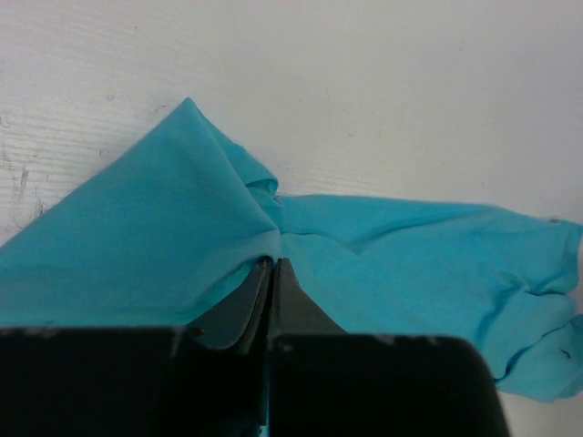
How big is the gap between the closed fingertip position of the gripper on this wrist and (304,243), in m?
0.090

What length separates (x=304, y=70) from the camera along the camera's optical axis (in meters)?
0.233

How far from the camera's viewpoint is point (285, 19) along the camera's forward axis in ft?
0.735

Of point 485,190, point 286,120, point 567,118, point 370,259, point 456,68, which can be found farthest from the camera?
point 567,118

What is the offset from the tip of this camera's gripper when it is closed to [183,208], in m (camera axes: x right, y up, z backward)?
(-0.054, 0.025, -0.051)

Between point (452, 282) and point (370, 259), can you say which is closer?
point (370, 259)

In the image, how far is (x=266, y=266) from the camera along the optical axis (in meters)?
0.128

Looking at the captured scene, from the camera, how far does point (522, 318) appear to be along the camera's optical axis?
320 mm

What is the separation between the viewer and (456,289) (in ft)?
0.969

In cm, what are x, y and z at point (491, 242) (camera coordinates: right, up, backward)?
(18.2, -1.8, -32.1)

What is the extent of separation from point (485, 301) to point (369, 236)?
0.424ft

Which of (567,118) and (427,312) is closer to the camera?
(427,312)

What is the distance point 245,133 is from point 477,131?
0.695 ft

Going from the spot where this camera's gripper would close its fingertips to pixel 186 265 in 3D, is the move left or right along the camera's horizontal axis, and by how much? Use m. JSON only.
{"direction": "left", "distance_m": 0.053}

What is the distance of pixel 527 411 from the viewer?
0.387 meters

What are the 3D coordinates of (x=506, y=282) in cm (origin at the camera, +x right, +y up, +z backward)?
(19.4, -5.4, -31.7)

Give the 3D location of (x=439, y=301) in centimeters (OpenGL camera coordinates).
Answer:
(12.0, -6.4, -28.6)

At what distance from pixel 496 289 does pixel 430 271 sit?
76 millimetres

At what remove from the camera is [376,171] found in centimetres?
26.6

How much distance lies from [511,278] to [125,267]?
1.052 feet

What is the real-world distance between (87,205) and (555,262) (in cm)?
43.0

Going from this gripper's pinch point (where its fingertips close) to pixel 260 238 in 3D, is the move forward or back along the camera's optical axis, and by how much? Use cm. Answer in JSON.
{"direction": "forward", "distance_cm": 5.8}

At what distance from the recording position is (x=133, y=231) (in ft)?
0.629

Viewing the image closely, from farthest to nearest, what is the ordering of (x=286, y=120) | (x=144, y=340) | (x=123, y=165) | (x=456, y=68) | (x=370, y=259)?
(x=456, y=68)
(x=370, y=259)
(x=286, y=120)
(x=123, y=165)
(x=144, y=340)

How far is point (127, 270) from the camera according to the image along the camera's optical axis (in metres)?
0.192

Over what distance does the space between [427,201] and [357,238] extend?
0.076m

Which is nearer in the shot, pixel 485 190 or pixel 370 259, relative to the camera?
pixel 370 259
